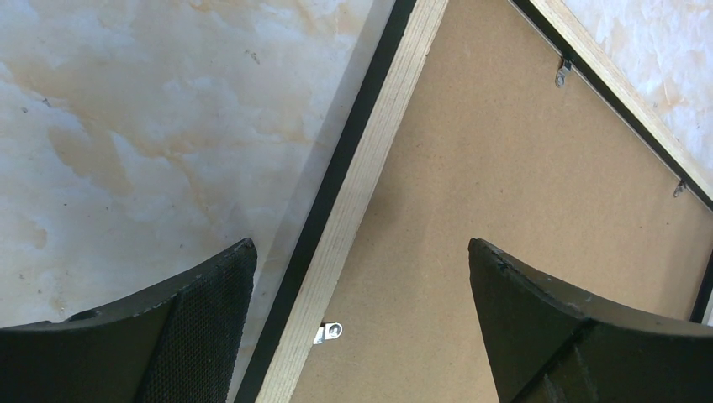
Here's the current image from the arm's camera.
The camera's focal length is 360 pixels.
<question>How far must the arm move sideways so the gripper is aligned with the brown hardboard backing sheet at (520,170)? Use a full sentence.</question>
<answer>The lateral move that lines the hand up with the brown hardboard backing sheet at (520,170) is 9.8 centimetres to the right.</answer>
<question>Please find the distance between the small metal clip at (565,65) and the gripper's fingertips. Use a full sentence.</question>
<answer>The gap from the gripper tips to the small metal clip at (565,65) is around 17.6 centimetres.</answer>
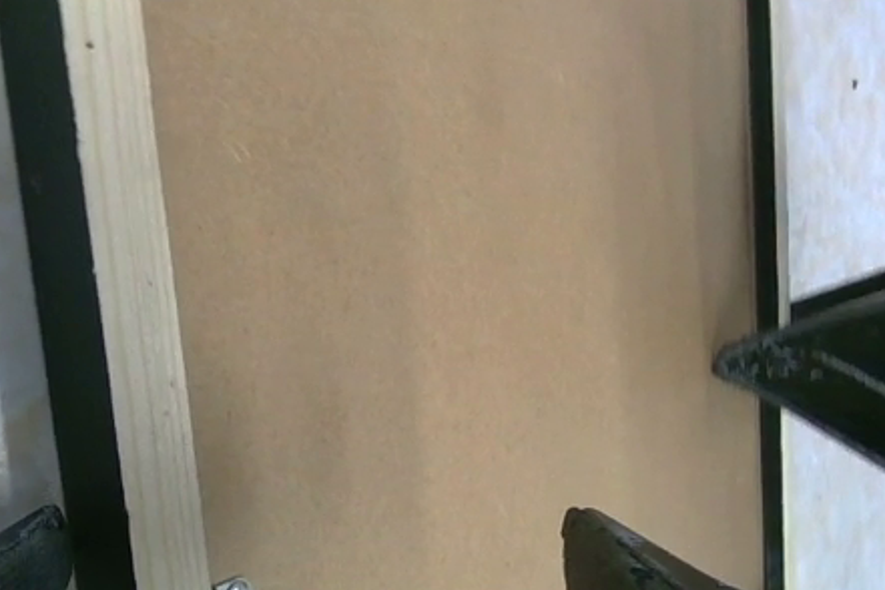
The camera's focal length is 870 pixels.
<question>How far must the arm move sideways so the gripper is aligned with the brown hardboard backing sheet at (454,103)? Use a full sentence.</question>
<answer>The lateral move that lines the hand up with the brown hardboard backing sheet at (454,103) is 3.7 centimetres to the right.</answer>
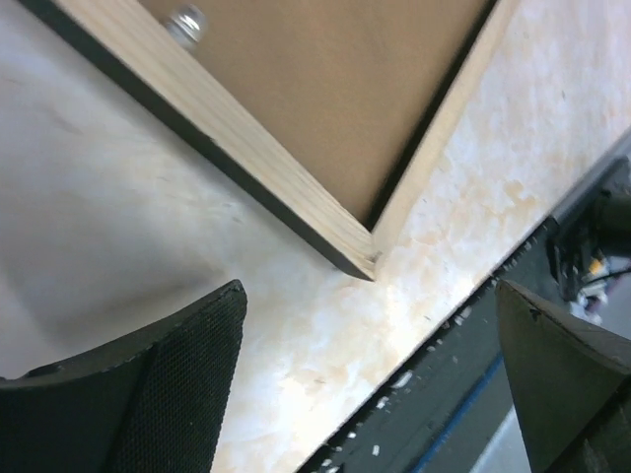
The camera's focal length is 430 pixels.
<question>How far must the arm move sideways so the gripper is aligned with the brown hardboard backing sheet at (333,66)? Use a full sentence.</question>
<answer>The lateral move that lines the hand up with the brown hardboard backing sheet at (333,66) is 1.5 centimetres to the left.</answer>
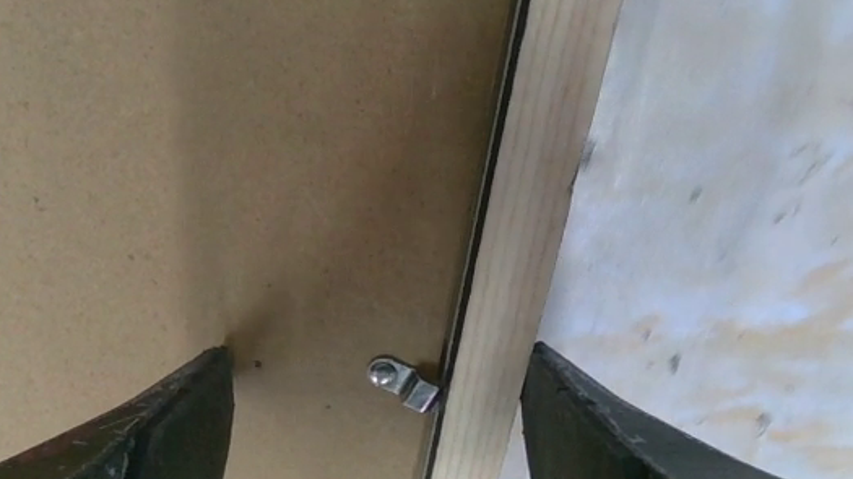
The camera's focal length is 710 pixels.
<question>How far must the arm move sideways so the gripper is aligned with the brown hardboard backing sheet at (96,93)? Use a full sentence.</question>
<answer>The lateral move that lines the hand up with the brown hardboard backing sheet at (96,93) is 5.1 centimetres to the left.</answer>
